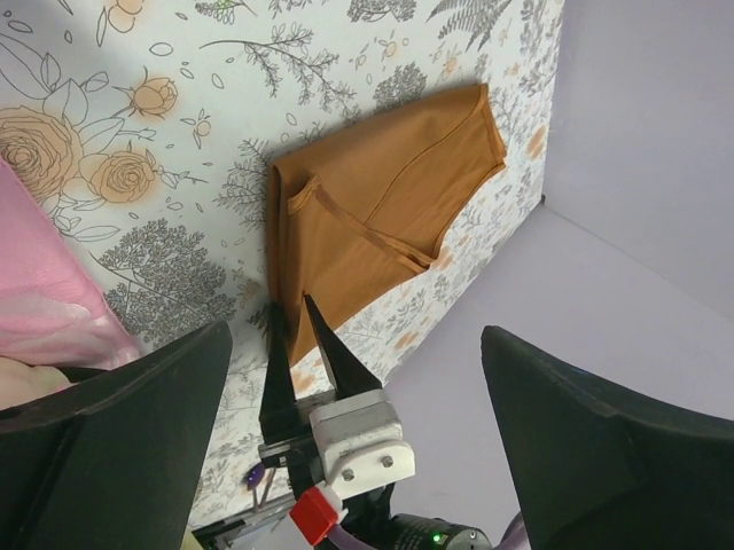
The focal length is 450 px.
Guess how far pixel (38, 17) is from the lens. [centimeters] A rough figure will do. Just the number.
15
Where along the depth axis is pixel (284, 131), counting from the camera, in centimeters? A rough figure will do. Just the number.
26
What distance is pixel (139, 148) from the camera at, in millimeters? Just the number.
201
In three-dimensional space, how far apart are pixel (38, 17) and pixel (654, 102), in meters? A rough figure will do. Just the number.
0.52
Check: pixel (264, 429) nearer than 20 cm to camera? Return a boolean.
false
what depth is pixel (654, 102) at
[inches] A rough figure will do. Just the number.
18
